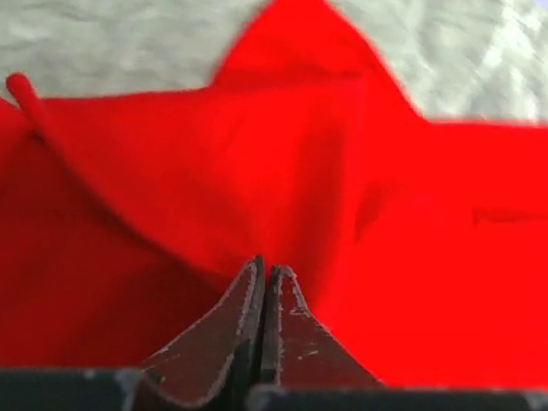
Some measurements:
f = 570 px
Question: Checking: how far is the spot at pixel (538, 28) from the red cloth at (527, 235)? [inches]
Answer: A string stretched from the spot at pixel (538, 28) to the red cloth at (527, 235) would measure 5.1 inches.

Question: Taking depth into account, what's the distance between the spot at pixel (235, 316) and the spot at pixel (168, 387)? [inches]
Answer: The distance from the spot at pixel (235, 316) to the spot at pixel (168, 387) is 1.3 inches.

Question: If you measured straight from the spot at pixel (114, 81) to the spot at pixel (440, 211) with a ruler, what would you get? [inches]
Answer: A string stretched from the spot at pixel (114, 81) to the spot at pixel (440, 211) would measure 6.7 inches.

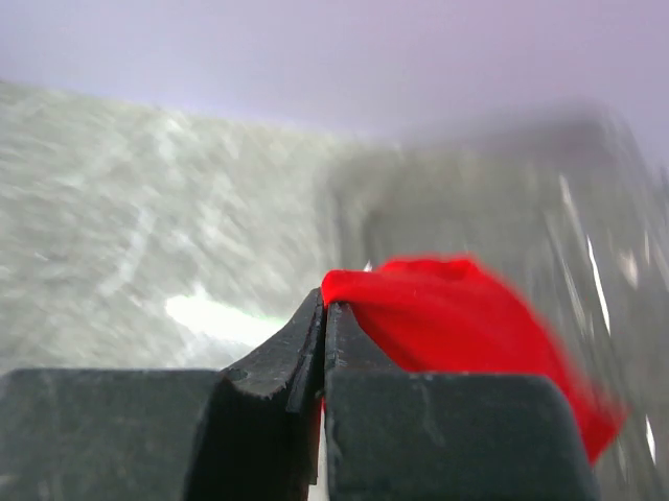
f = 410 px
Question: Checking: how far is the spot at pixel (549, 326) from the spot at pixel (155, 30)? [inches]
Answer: A string stretched from the spot at pixel (549, 326) to the spot at pixel (155, 30) would measure 22.3 inches.

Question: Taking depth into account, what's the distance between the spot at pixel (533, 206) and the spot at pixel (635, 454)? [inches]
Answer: The distance from the spot at pixel (533, 206) to the spot at pixel (635, 454) is 10.5 inches.

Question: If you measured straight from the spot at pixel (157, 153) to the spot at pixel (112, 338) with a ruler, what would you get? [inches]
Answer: A string stretched from the spot at pixel (157, 153) to the spot at pixel (112, 338) would measure 10.7 inches.

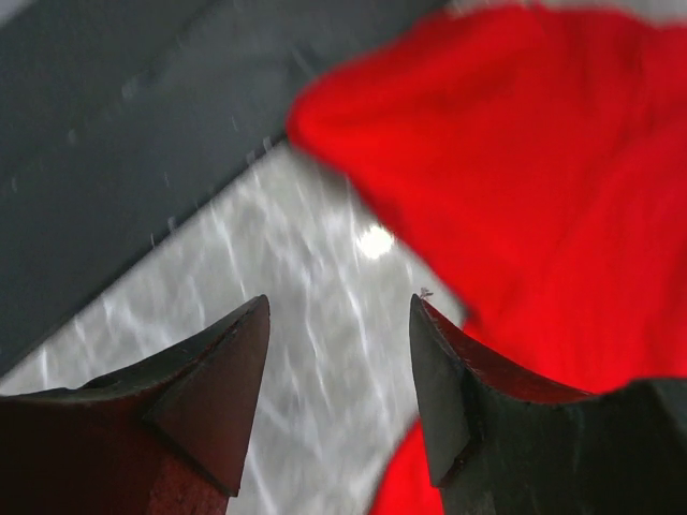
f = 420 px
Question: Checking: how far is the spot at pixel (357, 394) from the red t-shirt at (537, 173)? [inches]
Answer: A string stretched from the spot at pixel (357, 394) to the red t-shirt at (537, 173) would measure 6.5 inches.

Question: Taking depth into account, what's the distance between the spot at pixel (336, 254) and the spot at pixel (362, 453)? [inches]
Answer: The distance from the spot at pixel (336, 254) to the spot at pixel (362, 453) is 4.7 inches.

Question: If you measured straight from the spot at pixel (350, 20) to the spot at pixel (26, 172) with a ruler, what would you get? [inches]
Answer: A string stretched from the spot at pixel (350, 20) to the spot at pixel (26, 172) would measure 6.9 inches.

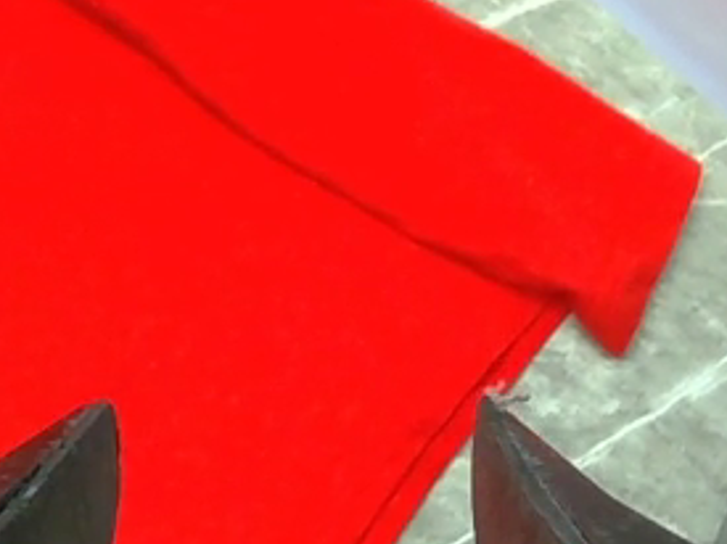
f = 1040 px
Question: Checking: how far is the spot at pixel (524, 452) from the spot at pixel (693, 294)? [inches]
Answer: A string stretched from the spot at pixel (524, 452) to the spot at pixel (693, 294) would measure 10.3 inches.

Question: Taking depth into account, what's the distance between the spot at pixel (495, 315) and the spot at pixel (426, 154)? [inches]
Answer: The distance from the spot at pixel (495, 315) to the spot at pixel (426, 154) is 2.3 inches.

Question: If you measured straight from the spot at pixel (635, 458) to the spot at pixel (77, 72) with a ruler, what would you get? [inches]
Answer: A string stretched from the spot at pixel (635, 458) to the spot at pixel (77, 72) would measure 8.9 inches.

